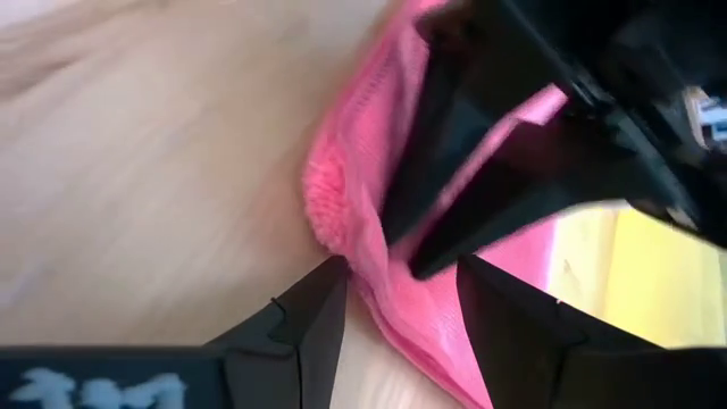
Tell me the distance from the viewpoint to the pink towel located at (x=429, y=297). Answer: 133 millimeters
The pink towel, left of the hand or right of it? Answer: Right
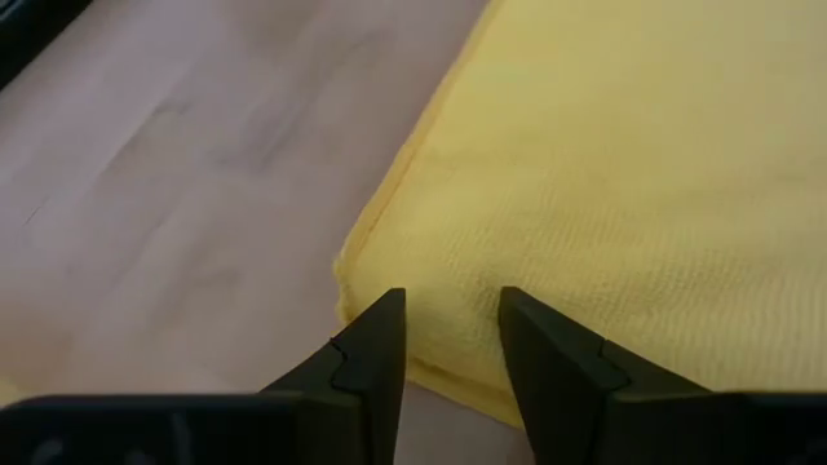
Tell me the distance from the viewpoint to the cloth located at (x=607, y=180). Answer: 120 millimeters
The cloth located at (x=607, y=180), left of the hand or right of it? Answer: Right
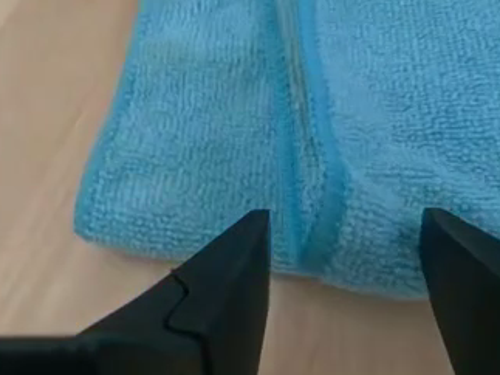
Tell me the distance from the viewpoint to the blue towel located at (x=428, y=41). Answer: 140 millimeters
The blue towel, left of the hand or right of it? Answer: Right
